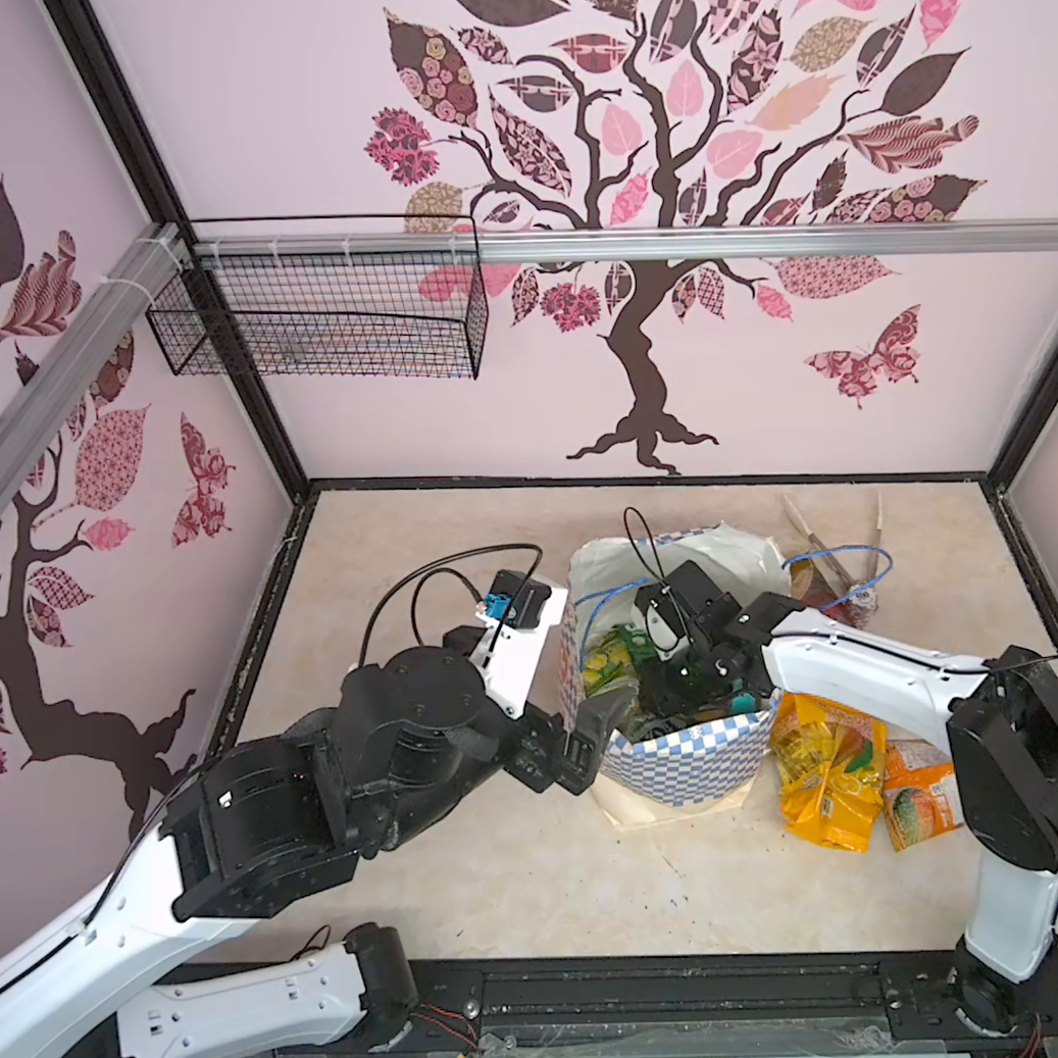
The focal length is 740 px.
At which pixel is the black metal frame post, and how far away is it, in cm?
(105, 67), 76.8 cm
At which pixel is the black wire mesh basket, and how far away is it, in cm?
(340, 290), 95.7 cm
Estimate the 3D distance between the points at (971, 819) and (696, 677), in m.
0.309
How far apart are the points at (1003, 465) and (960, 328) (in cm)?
27.1
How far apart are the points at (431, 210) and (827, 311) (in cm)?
55.4
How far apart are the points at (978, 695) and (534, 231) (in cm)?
76.1
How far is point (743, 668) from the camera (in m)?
0.662
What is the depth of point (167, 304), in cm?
86.6
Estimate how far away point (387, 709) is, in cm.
37.6
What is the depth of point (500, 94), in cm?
82.3
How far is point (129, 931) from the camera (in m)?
0.380
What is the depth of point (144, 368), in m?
0.863
